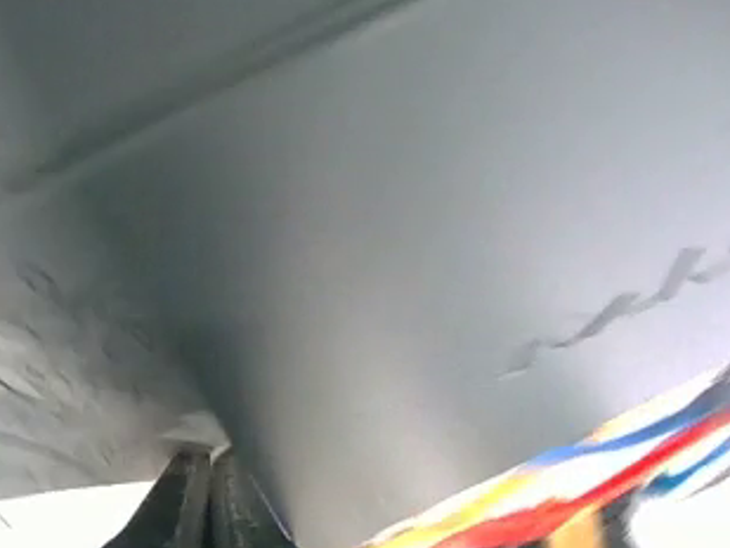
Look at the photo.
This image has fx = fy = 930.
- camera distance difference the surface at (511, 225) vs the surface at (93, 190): 0.039 m
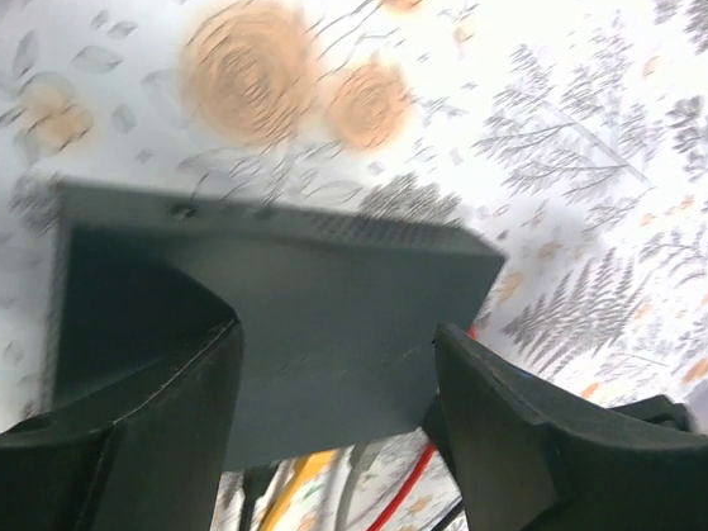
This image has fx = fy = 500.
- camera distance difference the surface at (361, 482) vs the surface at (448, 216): 0.083 m
